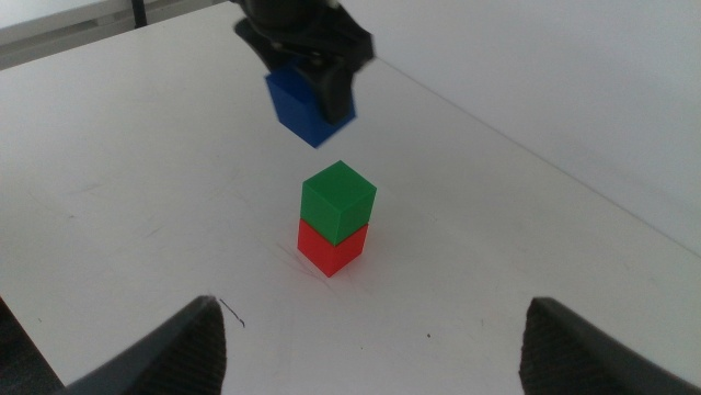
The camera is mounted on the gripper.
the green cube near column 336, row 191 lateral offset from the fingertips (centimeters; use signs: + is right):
-1.9
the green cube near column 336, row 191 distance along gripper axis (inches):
12.8
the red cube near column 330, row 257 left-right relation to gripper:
left
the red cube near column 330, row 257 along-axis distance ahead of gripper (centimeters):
33.8
